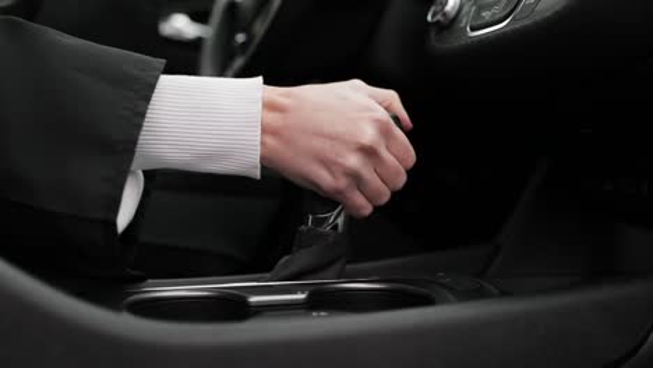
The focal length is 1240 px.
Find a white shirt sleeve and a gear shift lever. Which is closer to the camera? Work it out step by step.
White shirt sleeve: pixel (197, 133), depth ≈ 83.9 cm
Gear shift lever: pixel (318, 241), depth ≈ 94.9 cm
Comparison: 83.9 < 94.9
Closer: white shirt sleeve
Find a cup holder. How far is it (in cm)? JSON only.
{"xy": [367, 297], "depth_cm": 90.8}
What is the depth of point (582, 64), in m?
0.891
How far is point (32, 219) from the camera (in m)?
0.787
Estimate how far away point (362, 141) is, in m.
0.838
